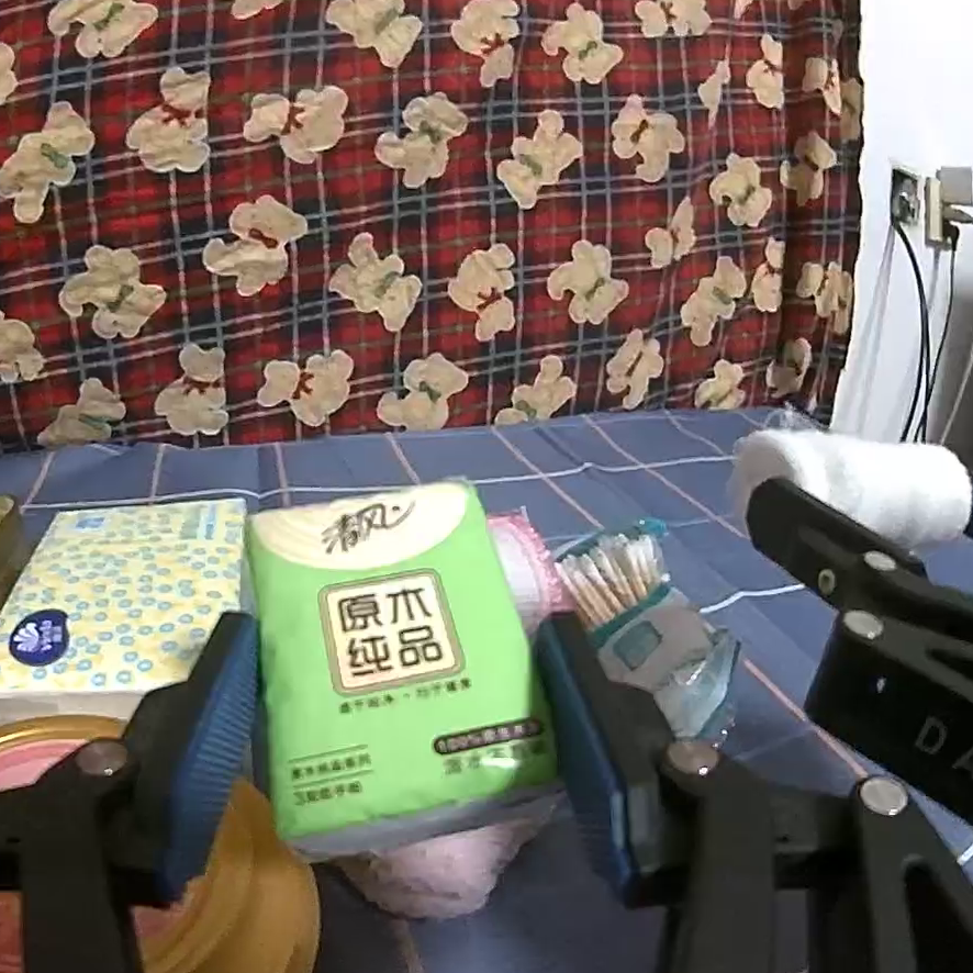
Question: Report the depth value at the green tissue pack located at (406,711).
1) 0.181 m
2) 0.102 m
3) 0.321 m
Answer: 2

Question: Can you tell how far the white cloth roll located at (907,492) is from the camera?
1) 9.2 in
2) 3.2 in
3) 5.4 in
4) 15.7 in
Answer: 3

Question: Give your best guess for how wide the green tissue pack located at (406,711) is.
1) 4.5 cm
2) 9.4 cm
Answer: 1

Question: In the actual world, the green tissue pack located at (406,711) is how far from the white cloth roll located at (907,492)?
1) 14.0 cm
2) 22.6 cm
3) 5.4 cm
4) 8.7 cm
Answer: 1

